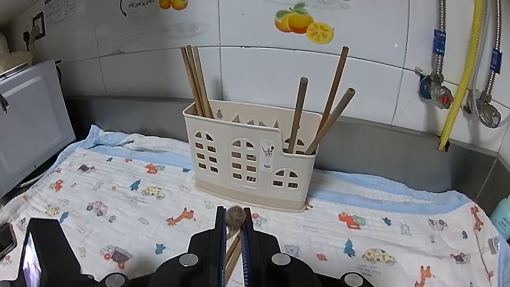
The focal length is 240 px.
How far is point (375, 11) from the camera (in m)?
0.276
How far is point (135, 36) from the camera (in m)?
0.438
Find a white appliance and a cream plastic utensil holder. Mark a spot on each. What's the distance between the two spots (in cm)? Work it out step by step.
White appliance: pixel (34, 130), depth ~ 43.8 cm
Cream plastic utensil holder: pixel (240, 159), depth ~ 33.4 cm
Difference in the image plane ~ 50.3 cm
Depth difference = 43.8 - 33.4 = 10.4 cm
Distance = sqrt(difference in the image plane**2 + depth difference**2) = sqrt(50.3**2 + 10.4**2) = 51.4 cm
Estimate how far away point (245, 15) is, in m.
0.355
